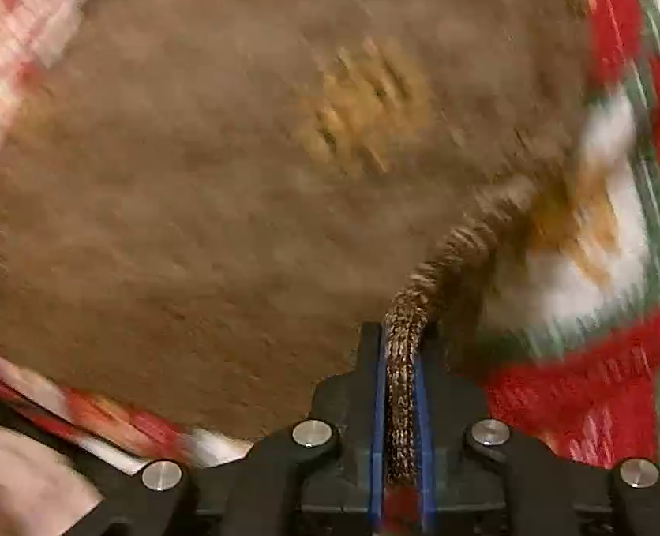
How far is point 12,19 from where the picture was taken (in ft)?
1.838

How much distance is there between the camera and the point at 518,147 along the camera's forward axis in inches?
5.71

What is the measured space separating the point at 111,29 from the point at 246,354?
11.37 inches

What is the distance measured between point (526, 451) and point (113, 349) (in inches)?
7.16

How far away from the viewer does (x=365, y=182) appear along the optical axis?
0.561 feet

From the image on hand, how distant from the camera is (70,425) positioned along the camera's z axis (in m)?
0.205

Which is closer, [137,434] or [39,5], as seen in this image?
[137,434]

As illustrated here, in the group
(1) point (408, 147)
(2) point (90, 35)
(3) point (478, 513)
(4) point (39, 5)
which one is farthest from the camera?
(4) point (39, 5)

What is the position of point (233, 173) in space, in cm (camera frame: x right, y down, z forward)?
(-4.2, -3.9, 20.2)

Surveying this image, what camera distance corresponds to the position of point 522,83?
150mm

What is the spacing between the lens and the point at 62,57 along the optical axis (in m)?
0.348

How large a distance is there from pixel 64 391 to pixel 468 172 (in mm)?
205

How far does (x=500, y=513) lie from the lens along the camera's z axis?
6.6 cm

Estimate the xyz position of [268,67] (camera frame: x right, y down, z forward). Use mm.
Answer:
(-31, -92, 212)

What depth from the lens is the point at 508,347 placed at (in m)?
0.136

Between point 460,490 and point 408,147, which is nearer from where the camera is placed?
point 460,490

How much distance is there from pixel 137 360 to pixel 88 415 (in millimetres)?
41

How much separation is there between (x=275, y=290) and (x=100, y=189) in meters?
0.135

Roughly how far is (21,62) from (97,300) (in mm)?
378

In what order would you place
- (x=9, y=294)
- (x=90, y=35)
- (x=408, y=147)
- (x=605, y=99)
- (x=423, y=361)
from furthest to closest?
(x=90, y=35)
(x=9, y=294)
(x=408, y=147)
(x=605, y=99)
(x=423, y=361)

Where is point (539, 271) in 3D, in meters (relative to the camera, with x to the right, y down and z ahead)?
(0.063, 0.002, 0.137)

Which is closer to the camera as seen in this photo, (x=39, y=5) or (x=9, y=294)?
(x=9, y=294)

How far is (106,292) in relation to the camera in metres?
0.212
